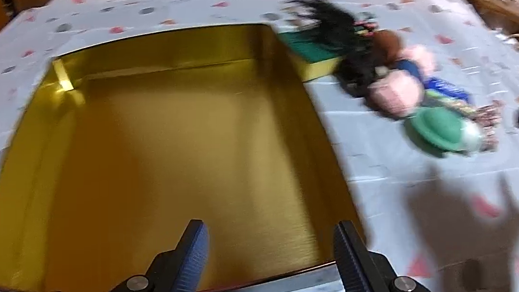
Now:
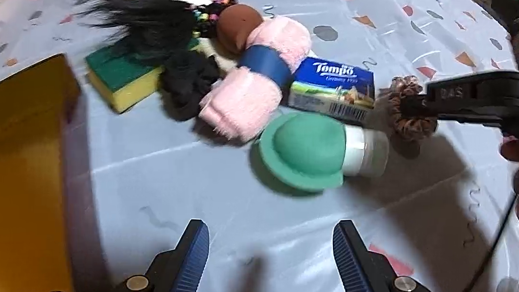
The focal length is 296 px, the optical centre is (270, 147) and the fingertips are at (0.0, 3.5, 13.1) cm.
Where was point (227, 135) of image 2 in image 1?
[390, 110]
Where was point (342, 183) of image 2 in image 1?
[457, 154]
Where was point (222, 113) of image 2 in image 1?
[396, 94]
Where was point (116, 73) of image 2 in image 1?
[310, 52]
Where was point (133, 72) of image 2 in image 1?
[324, 54]
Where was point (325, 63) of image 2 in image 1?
[443, 81]
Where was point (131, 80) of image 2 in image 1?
[323, 60]
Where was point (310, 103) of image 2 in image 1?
[435, 104]
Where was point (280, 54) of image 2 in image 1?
[421, 68]
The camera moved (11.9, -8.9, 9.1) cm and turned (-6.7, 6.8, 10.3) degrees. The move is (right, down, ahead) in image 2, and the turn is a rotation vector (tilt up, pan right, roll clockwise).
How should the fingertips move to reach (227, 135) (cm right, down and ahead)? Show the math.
Same point in image 1: (390, 110)
Lens distortion: too large to triangulate
Estimated depth ≈ 21.7 cm
Right of the camera = (x - centre x) · depth / focal length = (227 - 270) · 21.7 / 296 = -3.2 cm
Down from the camera = (y - centre y) · depth / focal length = (135 - 147) · 21.7 / 296 = -0.9 cm
From the fingertips = (right, down, depth) - fingertips = (-3.2, -0.9, 21.7) - (0.0, 3.5, 13.1) = (-3.2, -4.4, 8.6) cm
Is that point where the fingertips would close? no
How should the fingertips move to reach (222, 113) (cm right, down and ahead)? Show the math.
Same point in image 1: (396, 94)
Lens distortion: too large to triangulate
Estimated depth ≈ 21.1 cm
Right of the camera = (x - centre x) · depth / focal length = (222 - 270) · 21.1 / 296 = -3.4 cm
Down from the camera = (y - centre y) · depth / focal length = (113 - 147) · 21.1 / 296 = -2.4 cm
From the fingertips = (right, down, depth) - fingertips = (-3.4, -2.4, 21.1) - (0.0, 3.5, 13.1) = (-3.4, -5.9, 8.0) cm
Is that point where the fingertips would close? no
